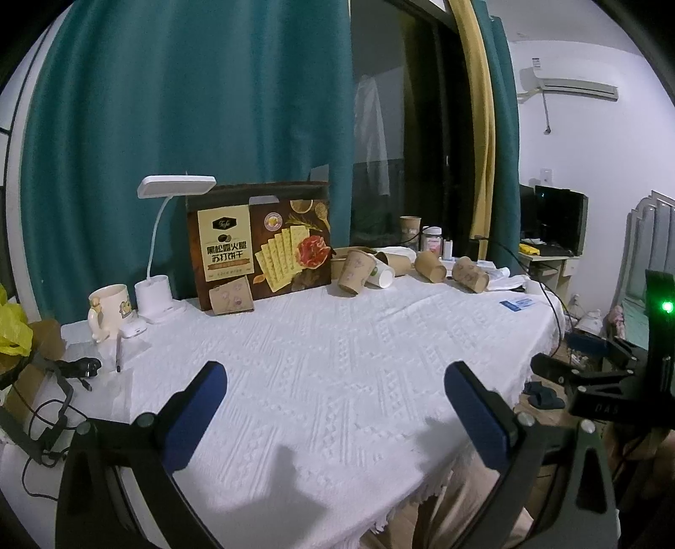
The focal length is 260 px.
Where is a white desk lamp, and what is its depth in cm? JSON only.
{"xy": [158, 305], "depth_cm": 47.7}
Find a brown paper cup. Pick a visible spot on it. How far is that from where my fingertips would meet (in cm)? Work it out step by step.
Where the fingertips would meet: pixel (333, 356), depth ~ 13.1 cm
Brown paper cup: pixel (359, 264), depth ~ 57.7 cm
Ahead = object depth - fingertip depth = 57.7 - 13.1 = 44.6 cm
Right of the fingertips ~ 5.7 cm
Down from the fingertips ~ -8.9 cm
Total distance = sqrt(ahead**2 + right**2 + down**2) = sqrt(44.6**2 + 5.7**2 + (-8.9)**2) = 45.8 cm
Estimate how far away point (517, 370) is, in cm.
31.4
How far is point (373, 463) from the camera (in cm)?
20.6
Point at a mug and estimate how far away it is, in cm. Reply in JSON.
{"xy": [111, 305], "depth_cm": 37.5}
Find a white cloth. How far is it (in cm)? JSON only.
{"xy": [369, 126], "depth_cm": 146.3}
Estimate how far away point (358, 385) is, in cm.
31.9
